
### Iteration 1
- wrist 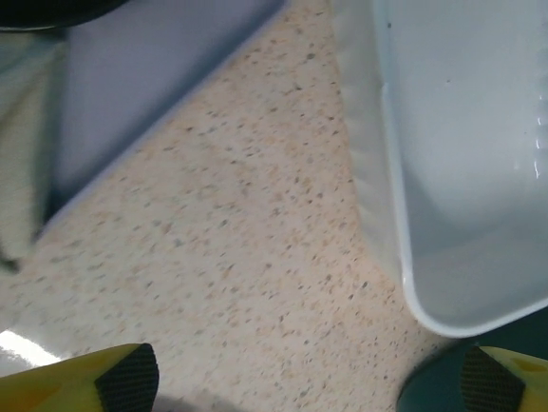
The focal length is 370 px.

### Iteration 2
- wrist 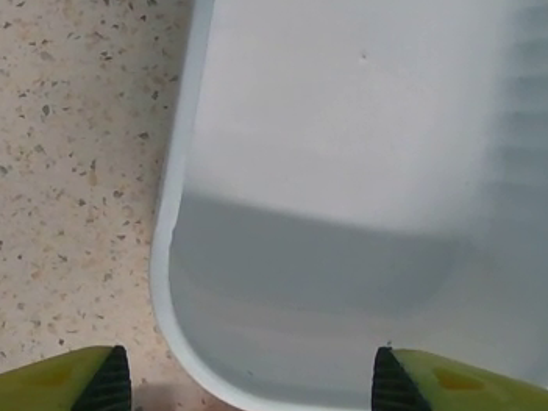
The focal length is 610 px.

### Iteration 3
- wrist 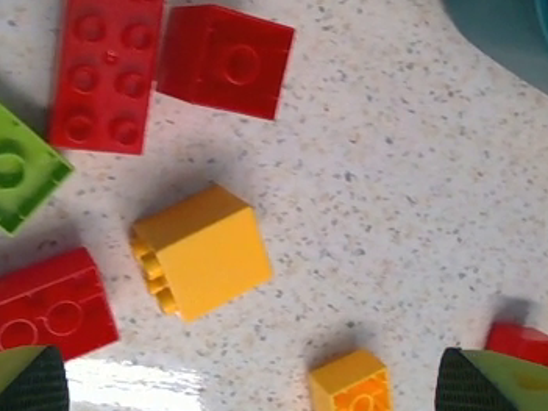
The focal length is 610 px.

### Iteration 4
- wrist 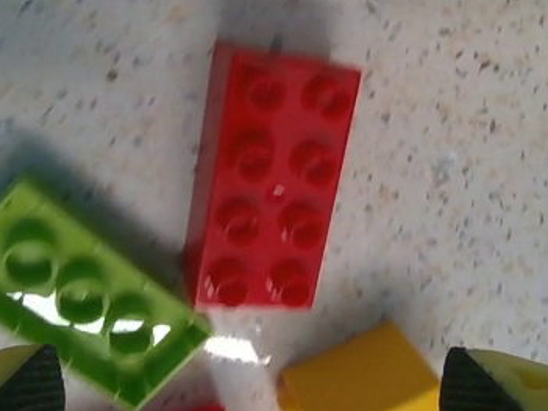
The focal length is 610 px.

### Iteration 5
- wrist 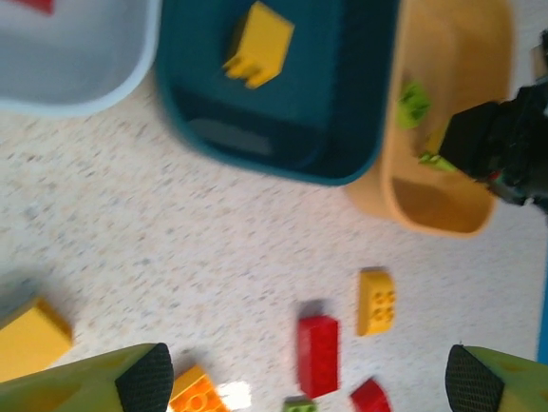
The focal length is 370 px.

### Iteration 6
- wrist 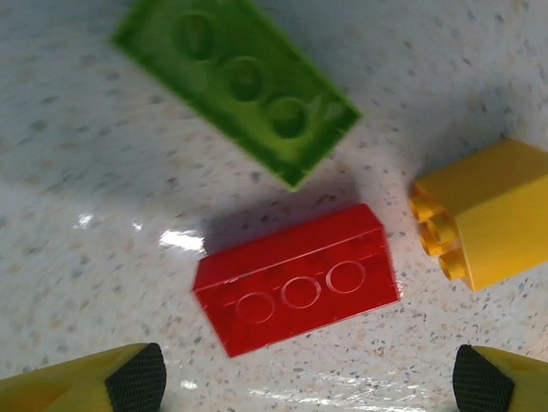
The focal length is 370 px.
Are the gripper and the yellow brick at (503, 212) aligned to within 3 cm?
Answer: No.
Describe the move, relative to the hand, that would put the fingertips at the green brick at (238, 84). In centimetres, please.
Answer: Left 2.0 cm, then up 6.1 cm, then forward 4.3 cm.
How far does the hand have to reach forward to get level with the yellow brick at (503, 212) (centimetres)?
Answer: 3.3 cm.
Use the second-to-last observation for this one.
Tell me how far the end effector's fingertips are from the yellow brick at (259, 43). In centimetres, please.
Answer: 22.8 cm.
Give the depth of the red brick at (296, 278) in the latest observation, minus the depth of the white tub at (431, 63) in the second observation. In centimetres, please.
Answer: -13.5 cm.
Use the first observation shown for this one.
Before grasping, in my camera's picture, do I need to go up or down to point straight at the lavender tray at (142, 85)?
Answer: Up.
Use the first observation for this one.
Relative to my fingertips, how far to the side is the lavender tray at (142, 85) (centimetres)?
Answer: Left 7.5 cm.
